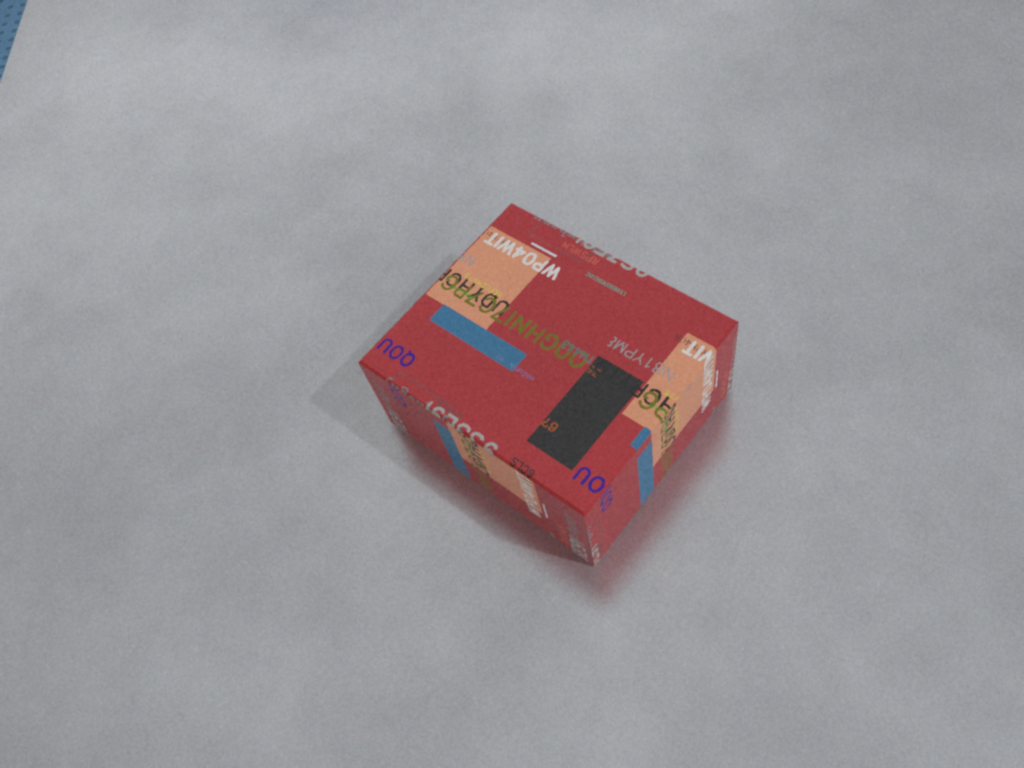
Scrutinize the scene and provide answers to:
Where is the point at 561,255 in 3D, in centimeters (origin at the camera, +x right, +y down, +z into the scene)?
(1.5, -3.8, 26.9)

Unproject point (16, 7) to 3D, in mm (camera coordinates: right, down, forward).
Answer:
(-940, -714, 1732)

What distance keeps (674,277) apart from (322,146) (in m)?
0.154

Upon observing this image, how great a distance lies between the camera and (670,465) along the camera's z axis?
0.268 m

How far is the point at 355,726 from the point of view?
0.246 metres

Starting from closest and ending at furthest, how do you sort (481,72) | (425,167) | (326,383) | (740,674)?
(740,674)
(326,383)
(425,167)
(481,72)

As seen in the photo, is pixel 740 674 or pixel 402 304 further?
pixel 402 304

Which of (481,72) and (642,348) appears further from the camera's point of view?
(481,72)

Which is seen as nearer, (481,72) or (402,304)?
(402,304)

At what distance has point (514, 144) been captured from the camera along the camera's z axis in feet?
1.141

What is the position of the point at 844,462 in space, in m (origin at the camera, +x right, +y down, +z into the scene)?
(0.096, 0.023, 0.263)

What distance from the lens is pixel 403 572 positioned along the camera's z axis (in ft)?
0.873

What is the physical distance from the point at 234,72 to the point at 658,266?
0.212 m

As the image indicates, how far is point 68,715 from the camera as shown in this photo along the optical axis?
25.9 centimetres

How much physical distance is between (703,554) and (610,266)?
0.086 m

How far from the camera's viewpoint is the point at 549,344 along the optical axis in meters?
0.254

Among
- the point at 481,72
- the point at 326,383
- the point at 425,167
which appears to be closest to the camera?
the point at 326,383

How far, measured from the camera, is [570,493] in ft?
0.754

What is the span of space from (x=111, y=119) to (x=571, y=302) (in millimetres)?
247

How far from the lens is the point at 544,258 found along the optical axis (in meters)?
0.269

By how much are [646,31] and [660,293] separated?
16.3 cm

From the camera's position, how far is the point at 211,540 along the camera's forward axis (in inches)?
11.06

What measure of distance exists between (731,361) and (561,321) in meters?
0.051
